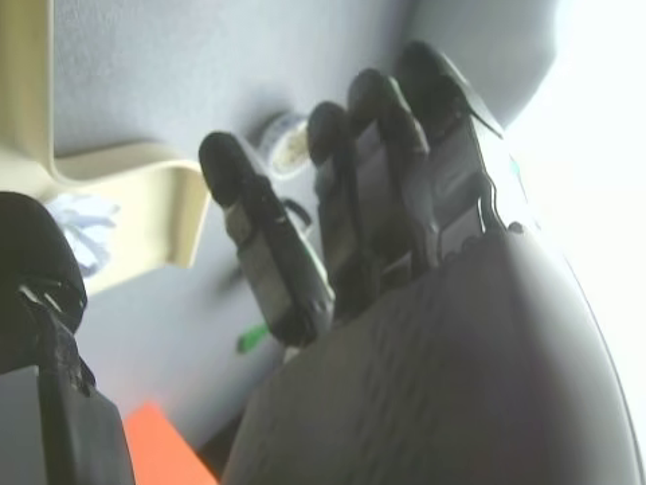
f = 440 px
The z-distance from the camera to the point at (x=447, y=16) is 11.2 in.
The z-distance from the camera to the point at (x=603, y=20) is 9.4 in.
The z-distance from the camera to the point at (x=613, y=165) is 11.3 in.
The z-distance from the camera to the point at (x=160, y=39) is 7.0 in.
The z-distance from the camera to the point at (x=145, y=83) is 7.3 in.
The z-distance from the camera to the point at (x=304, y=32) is 9.3 in.
